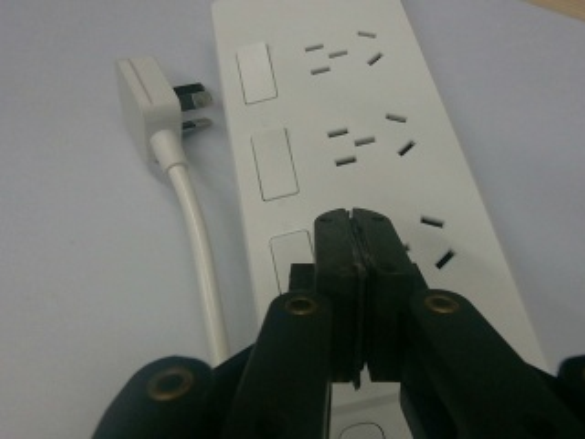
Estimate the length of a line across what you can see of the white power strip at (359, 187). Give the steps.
True size ≈ 8.4 cm
Edges: (241, 206), (469, 170)
Size in the image = √((469 - 241)² + (206 - 170)²) = 231 px
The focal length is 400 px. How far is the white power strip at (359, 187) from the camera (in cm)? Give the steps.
Depth = focal length × true size / size in the image = 400 × 8.4 / 231 = 14.5 cm
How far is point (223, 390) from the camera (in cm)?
6.0
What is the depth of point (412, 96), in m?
0.156
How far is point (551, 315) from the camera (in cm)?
14.4
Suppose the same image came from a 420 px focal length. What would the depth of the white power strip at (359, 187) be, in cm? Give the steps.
Depth = focal length × true size / size in the image = 420 × 8.4 / 231 = 15.3 cm
